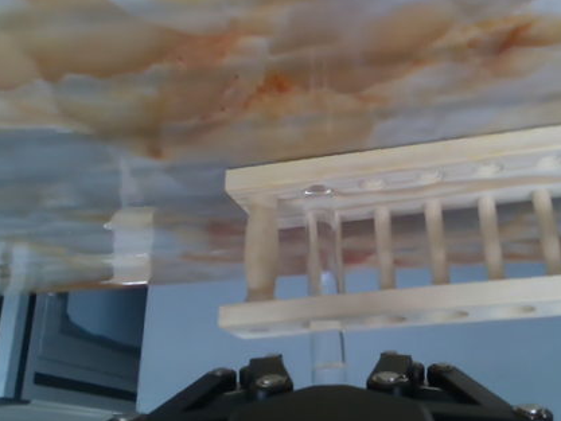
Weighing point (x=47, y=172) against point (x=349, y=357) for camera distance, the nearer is point (x=47, y=172).
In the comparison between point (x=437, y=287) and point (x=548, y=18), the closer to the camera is point (x=548, y=18).
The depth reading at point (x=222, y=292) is 66.8 cm.
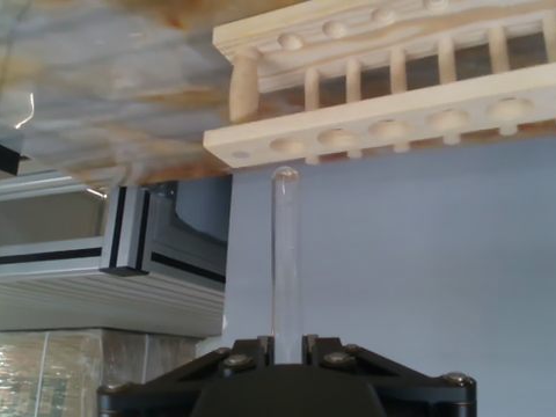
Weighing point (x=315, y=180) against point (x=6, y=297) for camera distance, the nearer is point (x=315, y=180).
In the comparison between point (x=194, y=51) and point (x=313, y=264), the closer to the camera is point (x=194, y=51).
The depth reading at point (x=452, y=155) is 64.3 cm.
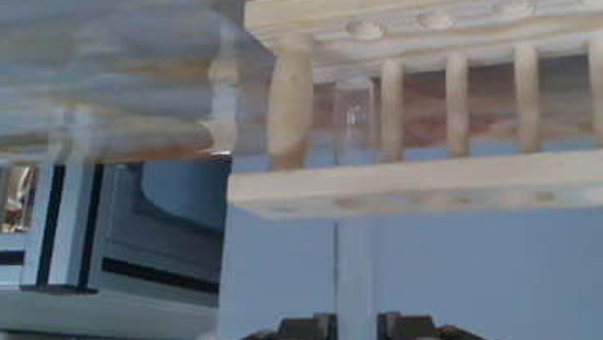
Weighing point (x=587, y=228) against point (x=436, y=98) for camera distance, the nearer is point (x=436, y=98).
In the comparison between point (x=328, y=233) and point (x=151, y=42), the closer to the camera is point (x=151, y=42).
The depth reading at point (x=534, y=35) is 28.9 cm.
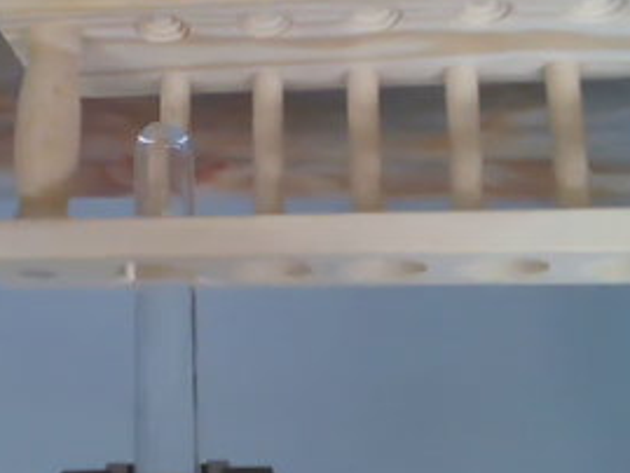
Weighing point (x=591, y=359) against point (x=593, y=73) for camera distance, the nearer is point (x=593, y=73).
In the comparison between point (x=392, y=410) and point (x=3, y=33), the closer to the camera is point (x=3, y=33).
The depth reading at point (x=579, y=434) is 62.8 cm.
